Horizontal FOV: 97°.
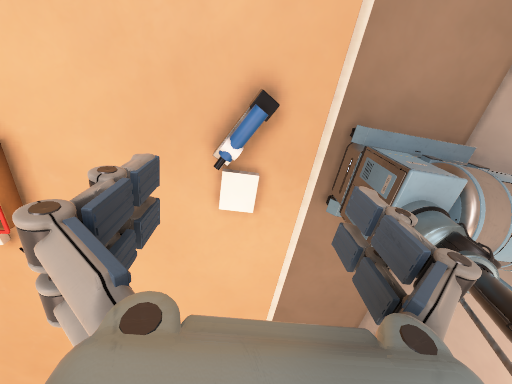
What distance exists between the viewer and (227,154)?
0.415m

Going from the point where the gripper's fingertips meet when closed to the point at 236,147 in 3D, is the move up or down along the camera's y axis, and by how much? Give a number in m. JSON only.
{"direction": "up", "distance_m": 0.089}

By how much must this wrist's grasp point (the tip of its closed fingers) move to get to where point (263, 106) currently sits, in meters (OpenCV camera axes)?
(0.014, -0.157, 0.246)

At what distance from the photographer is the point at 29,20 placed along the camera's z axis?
1.211 ft

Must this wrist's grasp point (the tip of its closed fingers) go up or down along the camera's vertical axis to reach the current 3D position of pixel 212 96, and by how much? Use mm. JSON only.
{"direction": "up", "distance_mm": 189}

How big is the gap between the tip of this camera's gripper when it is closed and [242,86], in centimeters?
34.5

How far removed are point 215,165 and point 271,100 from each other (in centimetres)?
15.4

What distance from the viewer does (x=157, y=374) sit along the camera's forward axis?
0.121 feet

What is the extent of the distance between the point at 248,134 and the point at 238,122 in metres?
0.041

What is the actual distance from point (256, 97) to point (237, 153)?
0.333ft

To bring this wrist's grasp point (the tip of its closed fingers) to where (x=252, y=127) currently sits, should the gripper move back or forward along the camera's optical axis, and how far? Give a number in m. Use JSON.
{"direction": "forward", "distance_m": 0.248}

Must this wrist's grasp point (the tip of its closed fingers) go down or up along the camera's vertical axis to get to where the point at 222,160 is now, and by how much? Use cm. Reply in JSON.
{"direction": "up", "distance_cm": 6.7}

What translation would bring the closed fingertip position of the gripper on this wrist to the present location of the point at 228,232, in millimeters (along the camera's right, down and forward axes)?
(-69, 94, 422)

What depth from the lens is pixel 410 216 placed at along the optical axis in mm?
115

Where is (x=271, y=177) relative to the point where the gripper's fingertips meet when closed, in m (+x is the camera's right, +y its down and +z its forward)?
(0.035, -0.041, 0.360)

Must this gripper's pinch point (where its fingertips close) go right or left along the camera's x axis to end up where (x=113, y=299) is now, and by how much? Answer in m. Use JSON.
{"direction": "left", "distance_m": 0.034}

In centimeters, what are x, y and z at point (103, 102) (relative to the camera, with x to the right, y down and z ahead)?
(-28.7, -16.9, 42.7)

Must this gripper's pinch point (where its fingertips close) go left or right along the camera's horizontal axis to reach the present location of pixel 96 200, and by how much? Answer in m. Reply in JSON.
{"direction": "left", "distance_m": 0.057}

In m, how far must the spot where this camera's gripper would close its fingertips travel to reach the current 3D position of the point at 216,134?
0.347

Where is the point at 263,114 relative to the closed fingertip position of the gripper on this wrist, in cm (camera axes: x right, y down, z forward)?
(1.3, -14.1, 23.9)
